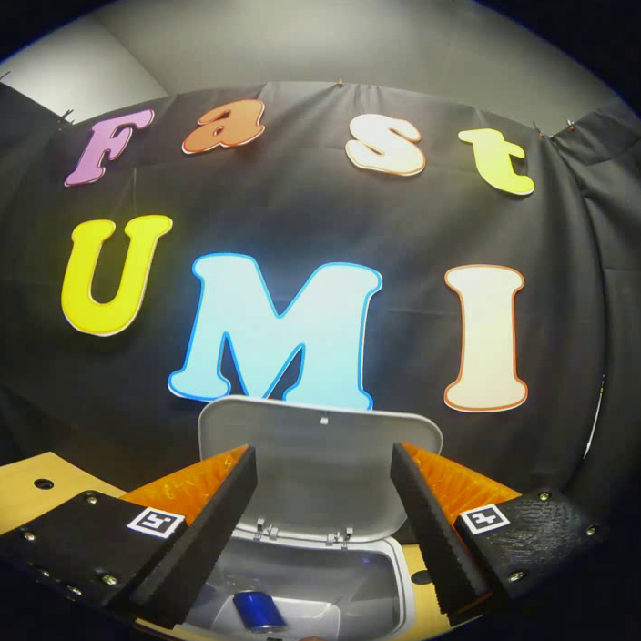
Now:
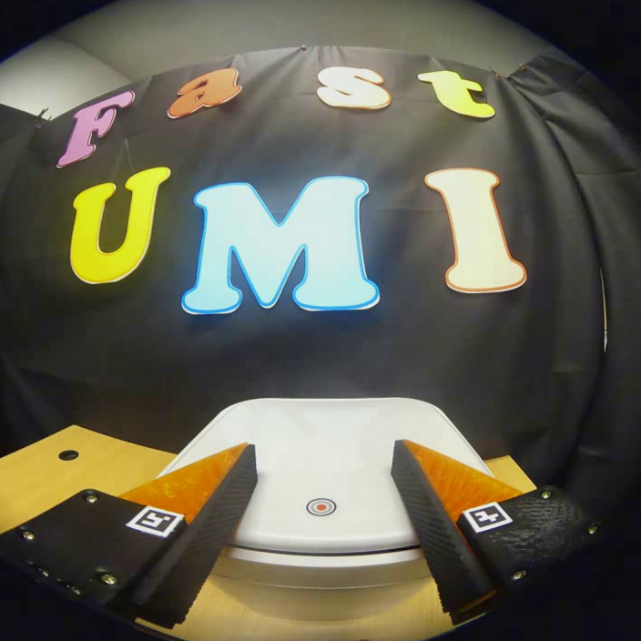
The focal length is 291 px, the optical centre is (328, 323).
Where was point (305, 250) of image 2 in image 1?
[302, 351]
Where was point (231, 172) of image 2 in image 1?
[237, 238]
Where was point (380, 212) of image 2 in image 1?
[389, 314]
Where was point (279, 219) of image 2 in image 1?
[279, 310]
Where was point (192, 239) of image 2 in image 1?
[186, 311]
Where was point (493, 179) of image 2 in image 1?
[518, 281]
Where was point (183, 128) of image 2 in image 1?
[195, 169]
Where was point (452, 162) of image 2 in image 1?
[477, 253]
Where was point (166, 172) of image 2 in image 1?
[167, 223]
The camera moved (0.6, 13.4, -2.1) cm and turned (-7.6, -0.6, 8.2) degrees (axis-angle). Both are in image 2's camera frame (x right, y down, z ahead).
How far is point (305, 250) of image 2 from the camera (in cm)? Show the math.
Match in image 1: (302, 351)
Lens distortion: too large to triangulate
Depth ≈ 48.8 cm
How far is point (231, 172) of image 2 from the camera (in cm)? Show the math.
Match in image 1: (237, 238)
Lens distortion: too large to triangulate
Depth ≈ 49.4 cm
